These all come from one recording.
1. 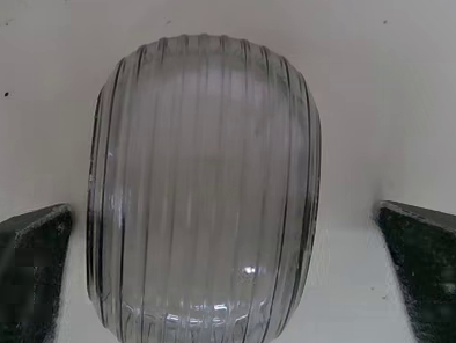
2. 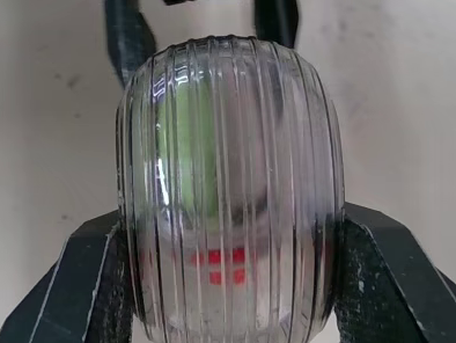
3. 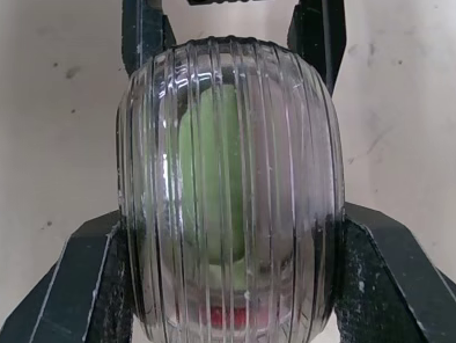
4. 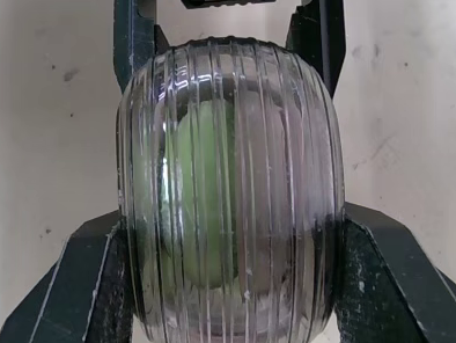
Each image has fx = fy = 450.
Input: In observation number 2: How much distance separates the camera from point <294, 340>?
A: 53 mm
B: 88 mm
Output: B
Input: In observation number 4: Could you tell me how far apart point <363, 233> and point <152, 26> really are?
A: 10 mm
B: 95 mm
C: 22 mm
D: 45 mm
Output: B
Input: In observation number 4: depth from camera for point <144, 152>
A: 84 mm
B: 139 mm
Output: A
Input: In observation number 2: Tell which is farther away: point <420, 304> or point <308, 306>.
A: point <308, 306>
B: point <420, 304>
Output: A
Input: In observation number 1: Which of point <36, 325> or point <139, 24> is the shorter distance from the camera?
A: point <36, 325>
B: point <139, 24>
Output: A
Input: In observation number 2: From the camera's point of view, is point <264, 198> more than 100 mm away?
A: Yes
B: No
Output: B
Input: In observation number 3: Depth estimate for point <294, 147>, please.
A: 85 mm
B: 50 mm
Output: A
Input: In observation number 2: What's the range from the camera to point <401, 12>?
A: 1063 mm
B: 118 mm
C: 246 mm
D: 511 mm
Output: C
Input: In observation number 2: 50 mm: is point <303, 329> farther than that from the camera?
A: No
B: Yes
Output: B
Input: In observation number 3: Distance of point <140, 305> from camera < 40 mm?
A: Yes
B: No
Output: B
